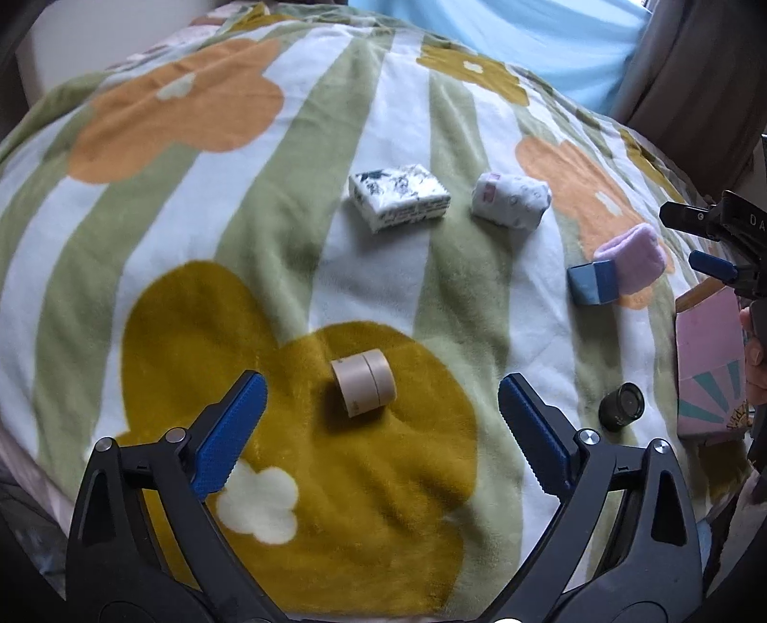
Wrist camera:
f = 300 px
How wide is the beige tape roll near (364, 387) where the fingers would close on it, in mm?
29
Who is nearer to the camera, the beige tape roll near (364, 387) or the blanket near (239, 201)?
beige tape roll
